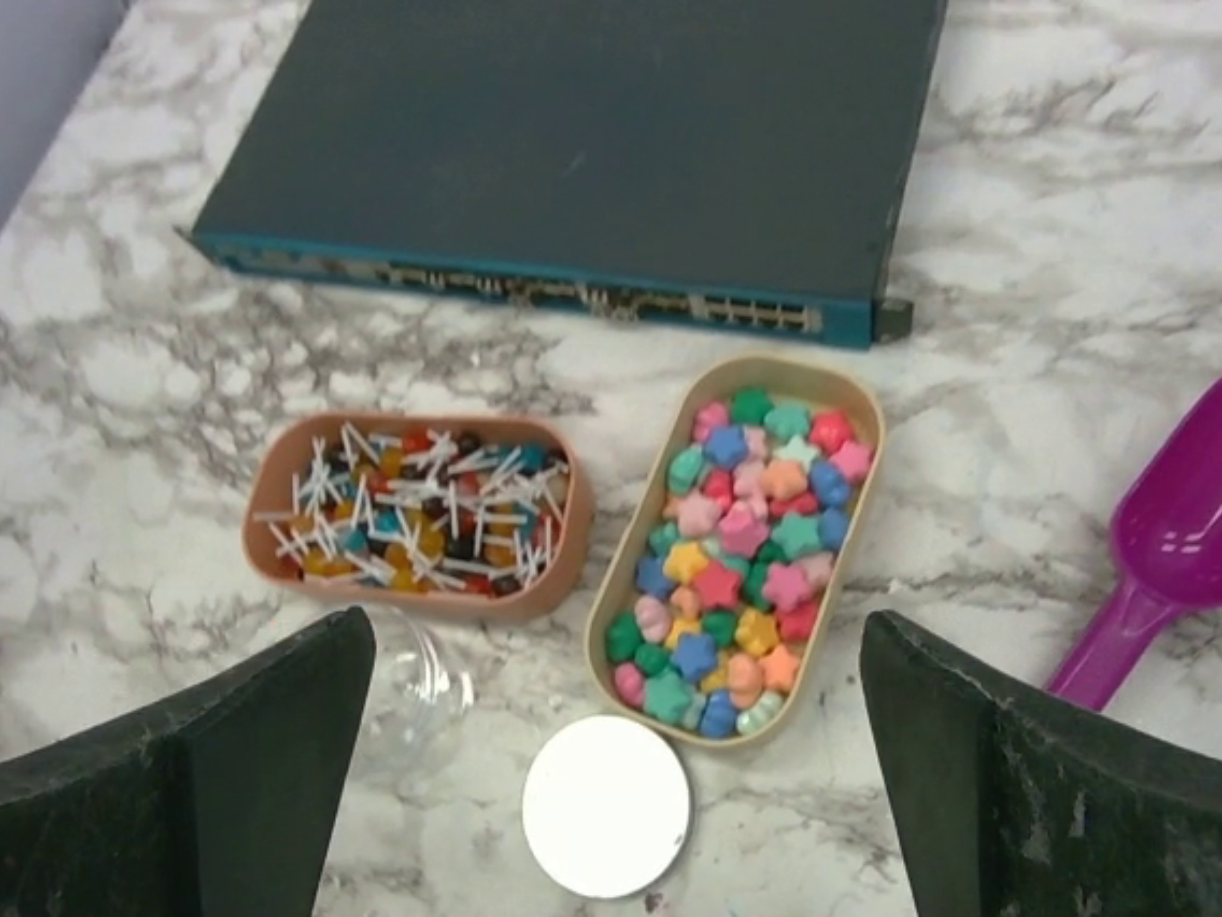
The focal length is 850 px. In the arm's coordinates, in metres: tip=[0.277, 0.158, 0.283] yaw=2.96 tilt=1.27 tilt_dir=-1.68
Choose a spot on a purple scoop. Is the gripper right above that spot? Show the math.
Purple scoop: at (1218, 504)
Where the gripper would land: (771, 782)
Offset right in the image ≈ 0.196 m
Offset up in the image ≈ 0.098 m
Image right, in the arm's axes = (cos(yaw), sin(yaw)) = (cos(2.96), sin(2.96)) = (-0.984, 0.181)
Image up, in the arm's axes = (-sin(yaw), cos(yaw)) = (-0.181, -0.984)
Move = offset right * image right + offset up * image up = 0.196 * (-0.984, 0.181) + 0.098 * (-0.181, -0.984) = (-0.211, -0.061) m
Goal = tip + move = (0.277, 0.158) + (-0.211, -0.061) = (0.066, 0.097) m
Distance to move = sqrt((-0.211)^2 + (-0.061)^2) = 0.220 m
Lined up (within 0.02 m)? 0.220 >= 0.02, so no
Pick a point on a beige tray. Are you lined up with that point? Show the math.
Beige tray: at (289, 453)
Where the gripper would land: (771, 782)
Offset right in the image ≈ -0.258 m
Offset up in the image ≈ 0.186 m
Image right, in the arm's axes = (cos(yaw), sin(yaw)) = (cos(2.96), sin(2.96)) = (-0.984, 0.181)
Image up, in the arm's axes = (-sin(yaw), cos(yaw)) = (-0.181, -0.984)
Move = offset right * image right + offset up * image up = -0.258 * (-0.984, 0.181) + 0.186 * (-0.181, -0.984) = (0.220, -0.230) m
Goal = tip + move = (0.277, 0.158) + (0.220, -0.230) = (0.497, -0.072) m
Distance to move = sqrt(0.220^2 + (-0.230)^2) = 0.318 m
Lined up (within 0.02 m)? 0.318 >= 0.02, so no
